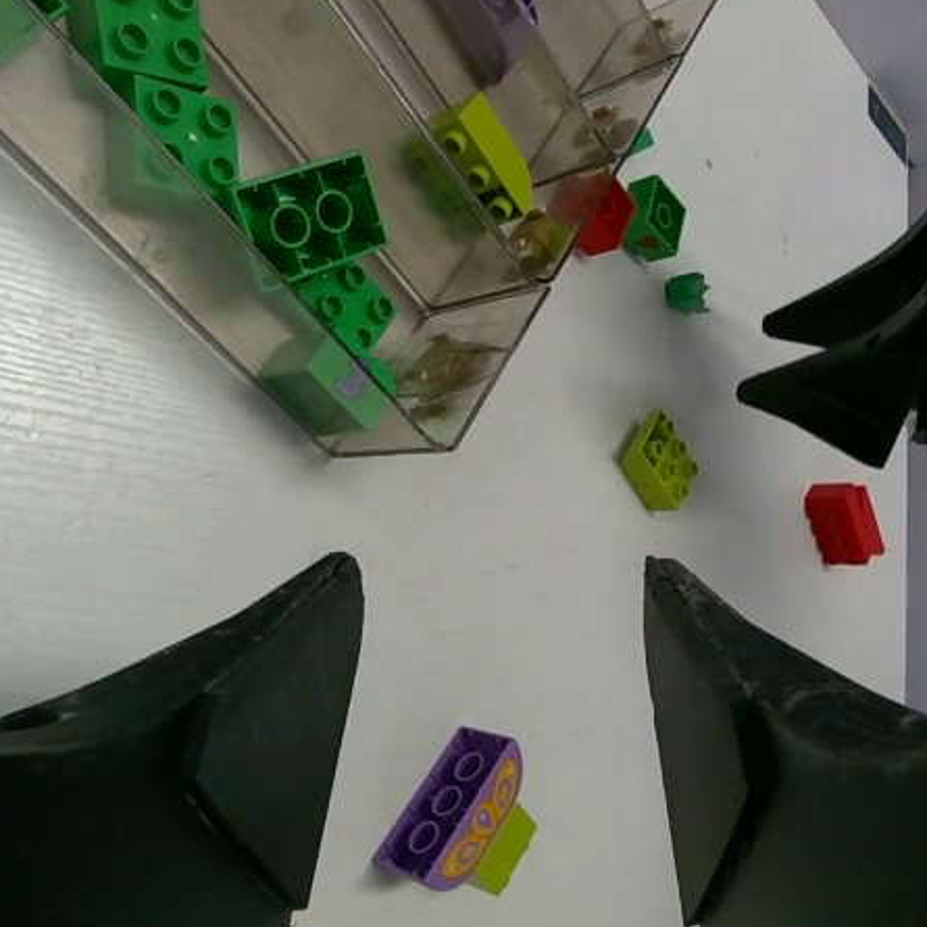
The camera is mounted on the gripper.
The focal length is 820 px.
**If the items were listed from top to bottom as they appear in the image, would the purple brick at (x=436, y=844) come before the green lego at (x=659, y=465)? Answer in JSON.**
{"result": "no"}

**If the gripper moved sideways into the green lego at (x=659, y=465), which side of the gripper, right or left, would trail behind the contact, as the camera sees it? Answer in JSON.**
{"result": "left"}

**If a vertical line through the gripper splits the frame and I delete the piece holding the green lego at (x=659, y=465), is it the right or left piece that gets deleted? Answer in JSON.**
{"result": "right"}

